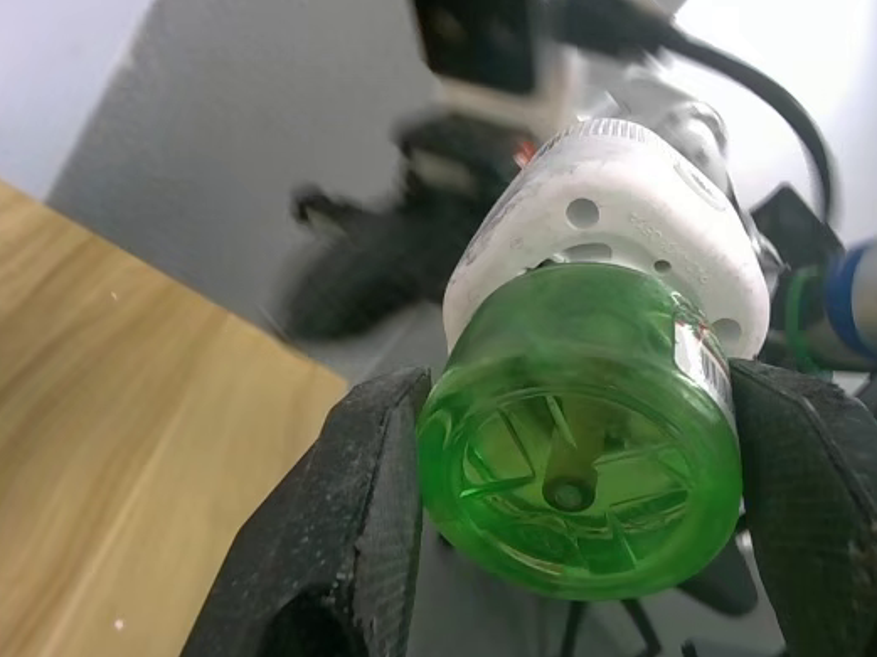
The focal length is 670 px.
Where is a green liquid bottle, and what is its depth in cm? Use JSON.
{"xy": [581, 455], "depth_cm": 8.7}
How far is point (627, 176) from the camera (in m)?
0.113
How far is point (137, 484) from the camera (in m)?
0.335
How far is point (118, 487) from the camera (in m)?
0.326
